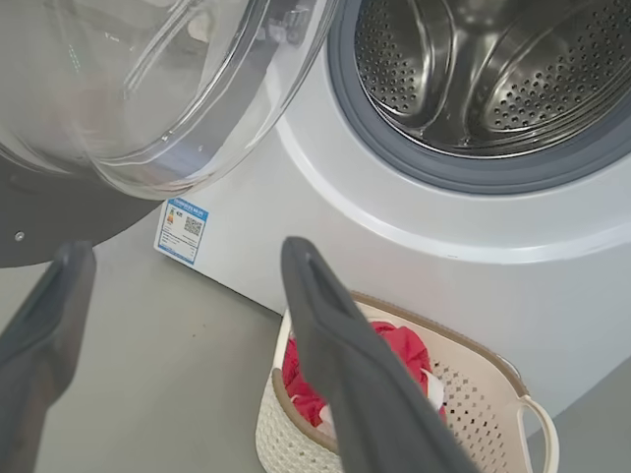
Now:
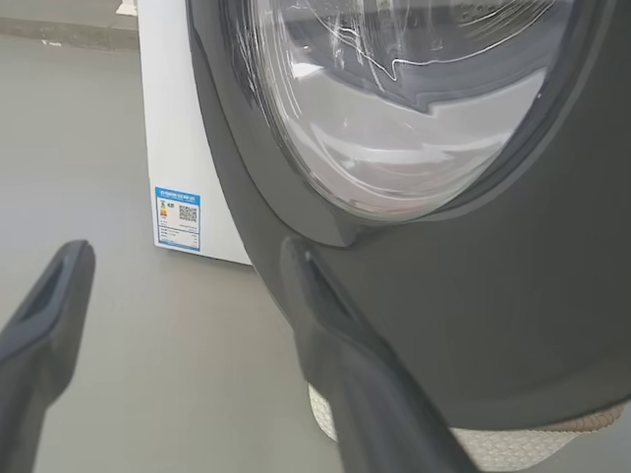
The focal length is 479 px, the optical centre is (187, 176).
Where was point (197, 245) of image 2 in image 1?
[192, 258]
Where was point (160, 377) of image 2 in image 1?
[124, 366]
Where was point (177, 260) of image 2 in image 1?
[169, 266]
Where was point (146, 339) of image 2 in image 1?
[120, 329]
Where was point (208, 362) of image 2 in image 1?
[171, 366]
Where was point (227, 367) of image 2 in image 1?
[187, 376]
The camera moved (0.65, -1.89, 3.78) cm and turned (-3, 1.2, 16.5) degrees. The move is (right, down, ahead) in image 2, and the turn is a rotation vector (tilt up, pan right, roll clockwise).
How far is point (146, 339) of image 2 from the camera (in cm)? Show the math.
Same point in image 1: (120, 329)
Lens distortion: small
Corrected for the turn = (120, 329) rotated by (3, -1.2, -16.5) degrees = (153, 316)
Disparity in y = 316 - 339 = -23 px
Pixels from centre = 316 - 176 = 140 px
Depth = (focal length * move down - pixels from centre * move ahead) / disparity = (479 * (-1.89) - 140 * 3.78) / (-23) = (-905.31 - 529.2) / (-23) = -1434.51 / (-23) = 62.4 cm
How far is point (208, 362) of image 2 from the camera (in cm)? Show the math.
Same point in image 1: (171, 366)
Lens distortion: small
Corrected for the turn = (171, 366) rotated by (3, -1.2, -16.5) degrees = (212, 336)
Disparity in y = 336 - 362 = -26 px
Pixels from centre = 336 - 176 = 160 px
Depth = (focal length * move down - pixels from centre * move ahead) / disparity = (479 * (-1.89) - 160 * 3.78) / (-26) = (-905.31 - 604.8) / (-26) = -1510.11 / (-26) = 58.1 cm
